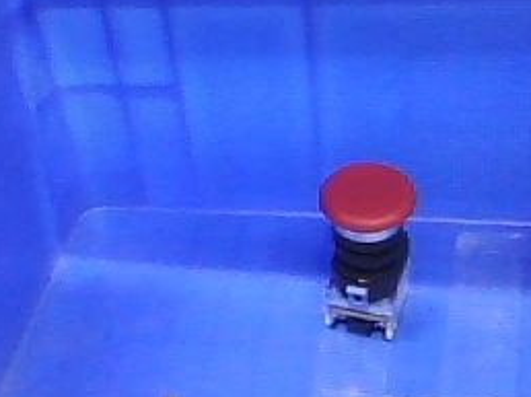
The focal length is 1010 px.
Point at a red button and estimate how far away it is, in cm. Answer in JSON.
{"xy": [369, 198], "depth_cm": 40.7}
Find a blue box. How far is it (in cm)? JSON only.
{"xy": [77, 163], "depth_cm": 52.1}
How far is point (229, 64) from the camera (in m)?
0.463
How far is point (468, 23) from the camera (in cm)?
42.1
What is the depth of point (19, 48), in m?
0.469
